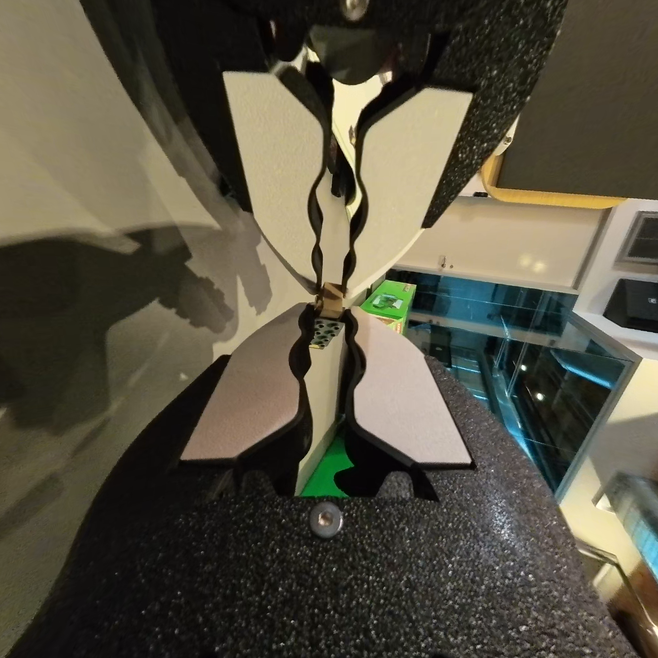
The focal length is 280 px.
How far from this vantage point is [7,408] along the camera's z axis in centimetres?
7.9

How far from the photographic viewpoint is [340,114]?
234mm

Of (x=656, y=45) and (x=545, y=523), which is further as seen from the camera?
(x=656, y=45)

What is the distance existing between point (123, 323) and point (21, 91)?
0.068 m

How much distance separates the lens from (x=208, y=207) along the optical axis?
132 mm

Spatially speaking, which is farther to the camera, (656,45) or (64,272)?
(656,45)

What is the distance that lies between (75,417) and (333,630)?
0.107m

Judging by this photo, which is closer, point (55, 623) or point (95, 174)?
point (55, 623)

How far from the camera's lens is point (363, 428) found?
7.0 centimetres

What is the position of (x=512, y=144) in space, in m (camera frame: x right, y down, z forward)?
(0.270, -0.271, 0.405)

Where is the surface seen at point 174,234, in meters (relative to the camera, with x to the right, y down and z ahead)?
(-0.066, -0.041, 0.118)

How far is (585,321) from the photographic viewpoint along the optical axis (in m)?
2.953

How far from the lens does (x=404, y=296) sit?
54.2 cm

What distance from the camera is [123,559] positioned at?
0.047 meters

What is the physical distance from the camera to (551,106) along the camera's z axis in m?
0.385

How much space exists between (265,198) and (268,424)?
0.076 m

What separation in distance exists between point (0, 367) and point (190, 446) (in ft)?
0.201

